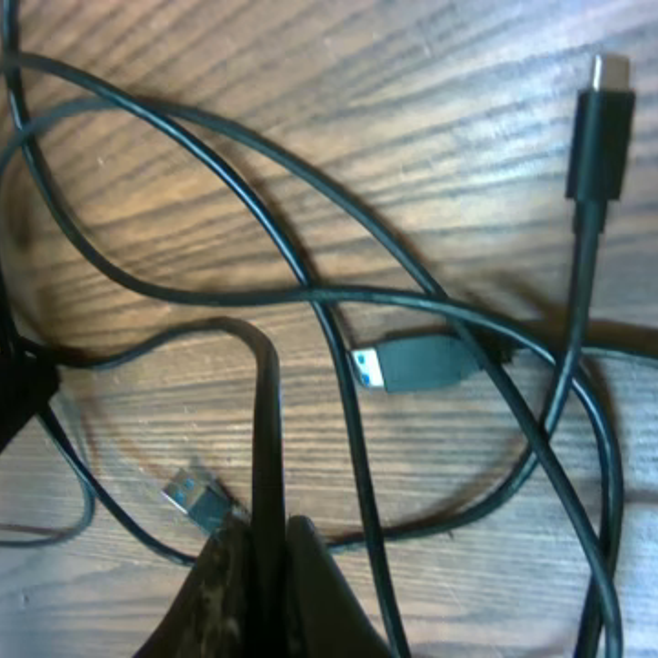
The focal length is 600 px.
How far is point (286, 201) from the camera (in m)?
0.17
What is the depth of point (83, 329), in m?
0.24
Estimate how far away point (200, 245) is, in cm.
19.7
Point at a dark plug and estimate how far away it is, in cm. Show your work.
Location: (413, 362)
Endpoints: (354, 372), (483, 353)
Apparent span = sqrt((483 - 354)^2 + (372 - 353)^2) = 130 px
True span ≈ 3.9 cm
Depth = focal length * true span / apparent span = 600 * 3.9 / 130 = 18.0 cm
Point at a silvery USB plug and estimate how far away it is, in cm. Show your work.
Location: (191, 492)
Endpoints: (188, 518), (220, 485)
Apparent span = sqrt((220 - 188)^2 + (518 - 485)^2) = 46 px
True span ≈ 1.9 cm
Depth = focal length * true span / apparent span = 600 * 1.9 / 46 = 24.8 cm
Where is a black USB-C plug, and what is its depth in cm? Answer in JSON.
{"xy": [600, 128], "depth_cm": 12.4}
